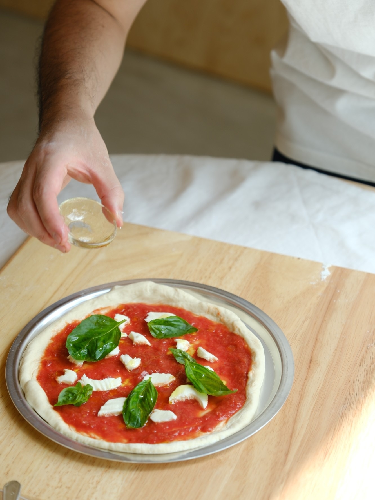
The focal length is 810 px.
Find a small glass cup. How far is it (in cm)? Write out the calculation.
Pixel: (88, 222)
Endpoints: (62, 202), (111, 241)
Size in the image = √((111 − 62)² + (241 − 202)²) = 63 px
True size ≈ 7.4 cm
Depth = focal length × true size / size in the image = 810 × 7.4 / 63 = 95.1 cm
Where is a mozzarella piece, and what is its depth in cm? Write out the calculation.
Pixel: (101, 383)
Endpoints: (79, 381), (121, 384)
Size in the image = √((121 − 79)² + (384 − 381)²) = 42 px
True size ≈ 4.4 cm
Depth = focal length × true size / size in the image = 810 × 4.4 / 42 = 84.9 cm
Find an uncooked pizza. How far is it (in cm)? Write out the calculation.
Pixel: (145, 371)
Endpoints: (19, 371), (263, 371)
Size in the image = 263 − 19 = 244 px
True size ≈ 26.5 cm
Depth = focal length × true size / size in the image = 810 × 26.5 / 244 = 88.0 cm
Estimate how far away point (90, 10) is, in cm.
117.2
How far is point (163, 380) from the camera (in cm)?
86.5
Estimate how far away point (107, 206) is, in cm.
94.2
